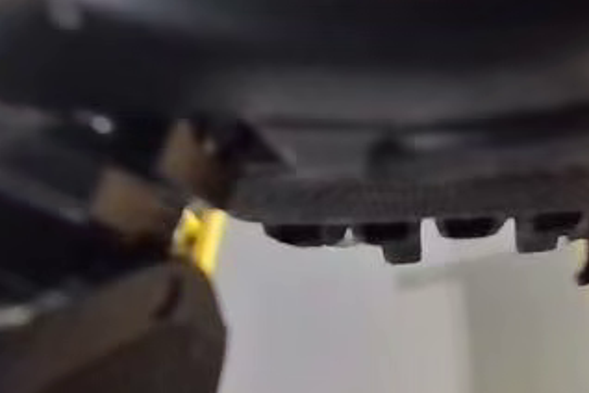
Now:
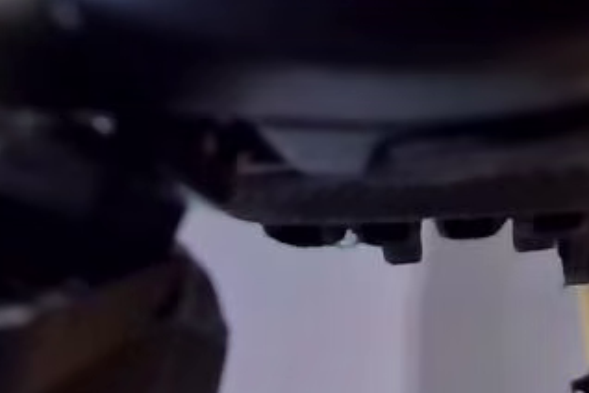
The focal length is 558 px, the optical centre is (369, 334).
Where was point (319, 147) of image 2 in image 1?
on the gripper
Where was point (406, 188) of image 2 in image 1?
on the gripper
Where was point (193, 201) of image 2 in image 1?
on the gripper
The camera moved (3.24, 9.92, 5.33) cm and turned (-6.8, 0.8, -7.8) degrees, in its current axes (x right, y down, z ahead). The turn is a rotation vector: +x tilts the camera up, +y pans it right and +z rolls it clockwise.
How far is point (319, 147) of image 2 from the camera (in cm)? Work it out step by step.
Same point in image 1: it moves with the camera, so can't triangulate
Estimated depth ≈ 5.8 cm
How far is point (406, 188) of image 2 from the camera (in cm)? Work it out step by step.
Same point in image 1: it moves with the camera, so can't triangulate
Estimated depth ≈ 6.6 cm
